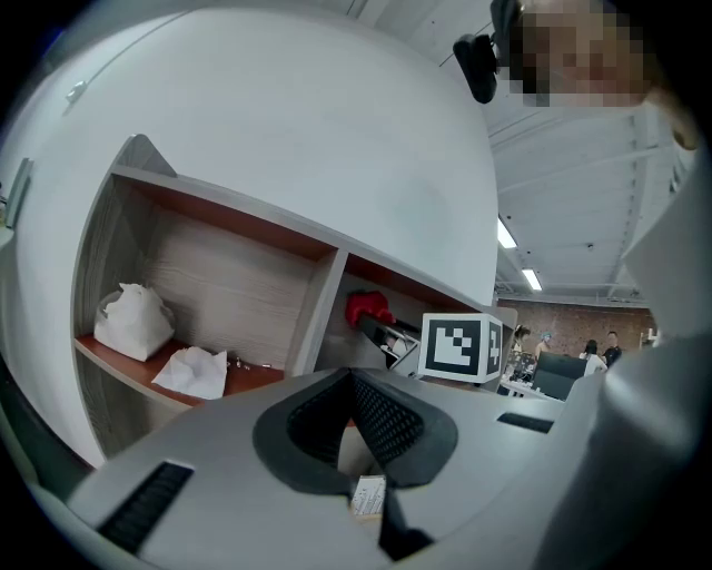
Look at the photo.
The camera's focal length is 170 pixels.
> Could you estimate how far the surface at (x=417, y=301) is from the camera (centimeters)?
About 38.6 cm from the camera.
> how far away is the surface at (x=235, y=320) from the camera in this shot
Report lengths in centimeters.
About 23.4 cm.
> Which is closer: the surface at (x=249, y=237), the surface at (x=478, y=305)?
The closer one is the surface at (x=249, y=237).
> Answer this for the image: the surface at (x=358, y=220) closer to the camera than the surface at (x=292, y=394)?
nope
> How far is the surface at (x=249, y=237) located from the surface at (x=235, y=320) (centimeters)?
Around 13.5 cm.
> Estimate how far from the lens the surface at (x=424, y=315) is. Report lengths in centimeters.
Its depth is about 17.3 cm.
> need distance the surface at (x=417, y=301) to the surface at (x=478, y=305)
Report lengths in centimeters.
13.9 cm or so.
